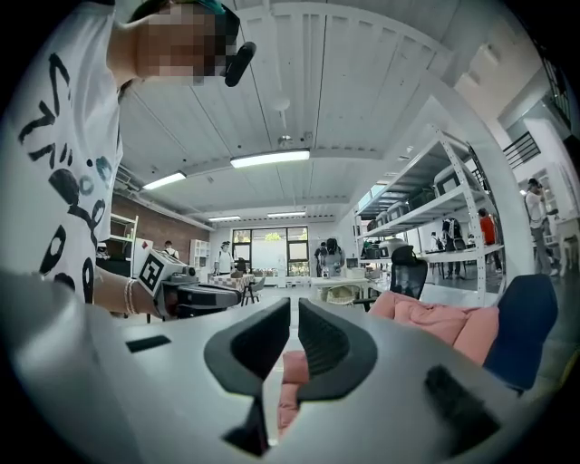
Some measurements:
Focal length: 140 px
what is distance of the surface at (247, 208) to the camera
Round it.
4.11 m
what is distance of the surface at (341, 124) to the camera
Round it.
1.63 m
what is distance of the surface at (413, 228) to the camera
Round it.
1.67 m
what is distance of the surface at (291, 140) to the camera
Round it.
1.56 m
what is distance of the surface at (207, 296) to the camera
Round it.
0.19 m
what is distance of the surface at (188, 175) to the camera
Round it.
2.23 m
